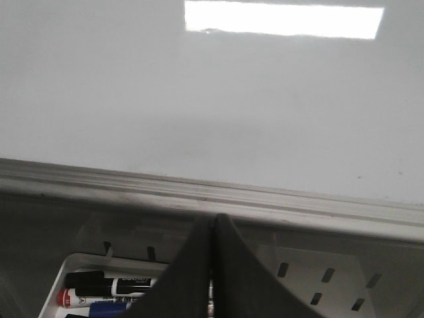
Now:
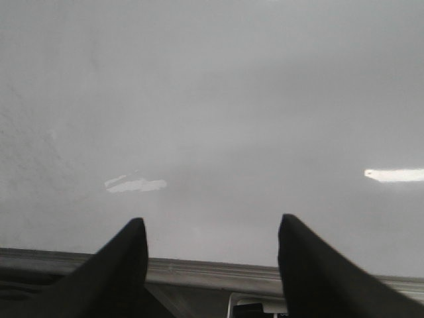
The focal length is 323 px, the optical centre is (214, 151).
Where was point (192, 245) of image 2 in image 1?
[15, 139]
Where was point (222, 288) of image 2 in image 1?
[42, 194]
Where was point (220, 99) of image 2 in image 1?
out of view
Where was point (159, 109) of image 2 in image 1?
out of view
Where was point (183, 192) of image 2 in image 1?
[20, 70]
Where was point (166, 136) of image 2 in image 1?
out of view
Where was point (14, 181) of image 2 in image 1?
out of view
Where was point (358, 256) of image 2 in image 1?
[212, 165]
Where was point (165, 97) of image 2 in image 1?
out of view
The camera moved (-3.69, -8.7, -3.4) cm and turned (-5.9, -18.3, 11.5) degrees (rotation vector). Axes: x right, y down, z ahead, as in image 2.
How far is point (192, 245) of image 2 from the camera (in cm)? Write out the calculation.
Match in image 1: (15, 139)
Lens distortion: small
Corrected for the turn = (15, 139) rotated by (5.9, 18.3, -11.5) degrees = (135, 135)
Parallax in y = 135 - 245 = -110 px
Pixels from centre = 135 - 151 = -16 px
Depth = (focal length · move down - pixels from centre · move ahead) / parallax = (323 · (-8.7) - (-16) · (-3.4)) / (-110) = (-2810.1 - 54.4) / (-110) = -2864.5 / (-110) = 26.0 cm
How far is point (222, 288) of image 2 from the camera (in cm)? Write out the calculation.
Match in image 1: (42, 194)
Lens distortion: small
Corrected for the turn = (42, 194) rotated by (5.9, 18.3, -11.5) degrees = (166, 178)
Parallax in y = 178 - 288 = -110 px
Pixels from centre = 178 - 151 = 27 px
Depth = (focal length · move down - pixels from centre · move ahead) / parallax = (323 · (-8.7) - 27 · (-3.4)) / (-110) = (-2810.1 - (-91.8)) / (-110) = -2718.3 / (-110) = 24.7 cm
